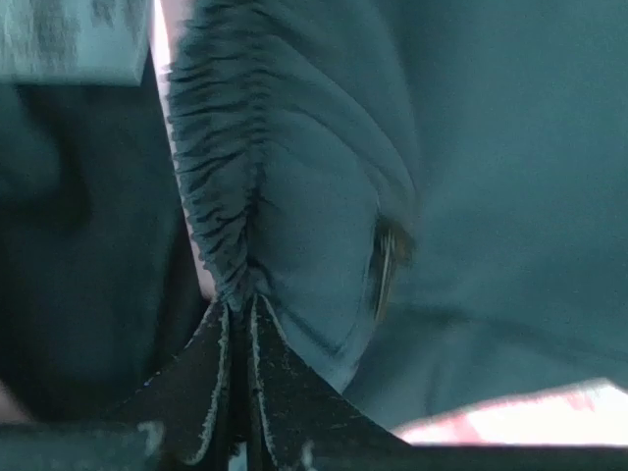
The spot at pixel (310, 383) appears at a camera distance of 0.09 m.
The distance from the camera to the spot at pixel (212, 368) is 0.10 m.
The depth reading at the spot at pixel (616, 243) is 0.32 m.
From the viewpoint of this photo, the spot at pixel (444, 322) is 0.33 m away.
